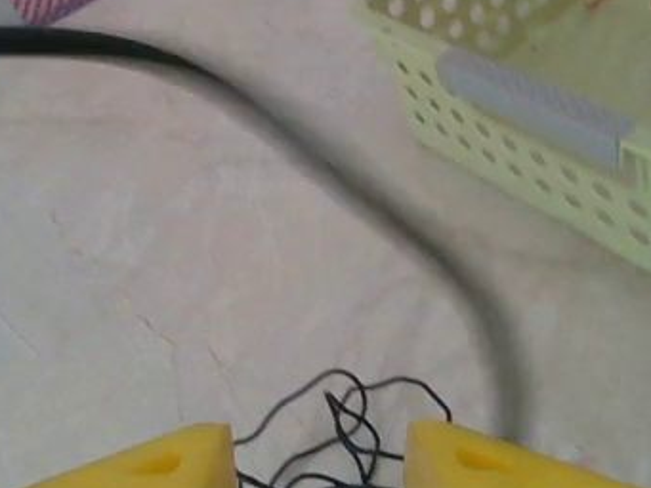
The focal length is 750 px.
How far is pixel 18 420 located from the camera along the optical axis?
1.083 feet

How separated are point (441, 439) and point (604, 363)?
0.675 feet

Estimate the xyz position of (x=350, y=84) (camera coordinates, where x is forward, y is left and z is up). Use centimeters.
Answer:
(42.0, -1.4, 9.0)

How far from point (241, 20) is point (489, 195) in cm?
24.8

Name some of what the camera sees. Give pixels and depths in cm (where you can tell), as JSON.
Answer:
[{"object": "knot", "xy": [354, 427], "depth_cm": 28.2}, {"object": "blurred dark cable", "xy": [277, 130]}]

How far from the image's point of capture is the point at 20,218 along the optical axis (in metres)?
0.426

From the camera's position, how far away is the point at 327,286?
33.0cm

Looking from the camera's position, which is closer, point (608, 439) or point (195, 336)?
point (608, 439)

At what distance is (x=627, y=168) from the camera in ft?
0.807

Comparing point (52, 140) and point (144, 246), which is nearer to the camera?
point (144, 246)

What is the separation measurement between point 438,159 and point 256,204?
0.092 meters

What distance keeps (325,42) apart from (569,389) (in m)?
0.269

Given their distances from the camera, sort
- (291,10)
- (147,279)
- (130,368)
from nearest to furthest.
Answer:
(130,368) → (147,279) → (291,10)

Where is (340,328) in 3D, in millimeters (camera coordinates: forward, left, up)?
(314, -6, -35)

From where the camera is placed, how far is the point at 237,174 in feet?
1.301

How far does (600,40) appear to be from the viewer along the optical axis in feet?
1.239

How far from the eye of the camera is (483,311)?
0.299 metres

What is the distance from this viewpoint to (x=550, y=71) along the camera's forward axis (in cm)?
37.4
